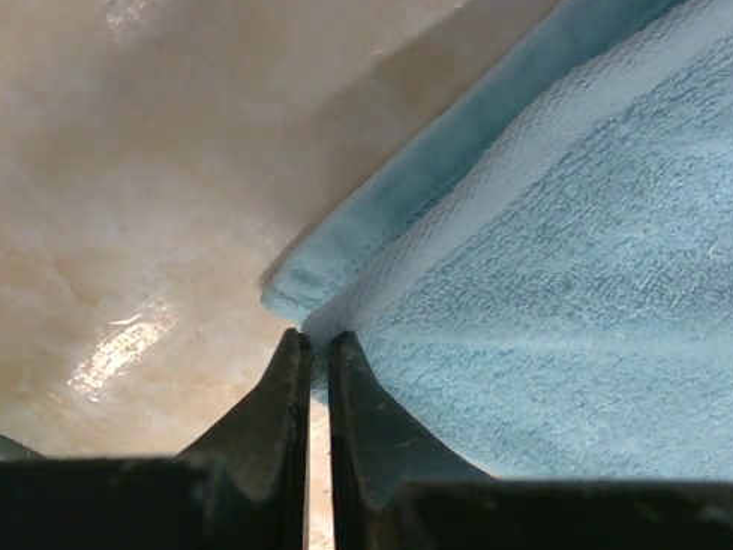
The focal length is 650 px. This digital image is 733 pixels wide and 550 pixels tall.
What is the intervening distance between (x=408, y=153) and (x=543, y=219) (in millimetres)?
44

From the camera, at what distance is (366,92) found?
0.478 ft

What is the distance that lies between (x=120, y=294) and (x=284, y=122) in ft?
0.222

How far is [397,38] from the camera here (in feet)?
0.455

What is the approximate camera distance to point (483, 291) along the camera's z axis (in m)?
0.187

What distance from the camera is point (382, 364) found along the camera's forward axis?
0.194 metres

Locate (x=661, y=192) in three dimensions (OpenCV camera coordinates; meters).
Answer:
(0.076, -0.021, 0.172)

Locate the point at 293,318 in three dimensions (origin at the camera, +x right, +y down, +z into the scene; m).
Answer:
(-0.021, 0.012, 0.184)

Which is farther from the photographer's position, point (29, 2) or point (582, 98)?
point (582, 98)

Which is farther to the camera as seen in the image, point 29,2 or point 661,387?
point 661,387

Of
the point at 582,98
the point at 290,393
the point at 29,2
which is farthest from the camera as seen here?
the point at 582,98

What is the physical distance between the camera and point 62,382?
191 mm

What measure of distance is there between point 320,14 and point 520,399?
13.9 centimetres

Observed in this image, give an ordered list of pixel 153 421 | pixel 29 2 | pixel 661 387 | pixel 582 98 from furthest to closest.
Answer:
pixel 661 387 > pixel 153 421 > pixel 582 98 > pixel 29 2

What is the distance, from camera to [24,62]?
131 millimetres

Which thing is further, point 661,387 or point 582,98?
point 661,387

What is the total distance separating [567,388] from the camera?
0.713 ft

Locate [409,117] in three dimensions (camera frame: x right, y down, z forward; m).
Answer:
(0.010, -0.037, 0.151)

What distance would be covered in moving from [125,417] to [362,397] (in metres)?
0.131

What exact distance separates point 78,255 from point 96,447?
0.080m

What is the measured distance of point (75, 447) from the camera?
0.210 m

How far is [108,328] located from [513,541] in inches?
6.62

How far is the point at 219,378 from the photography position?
0.647 feet
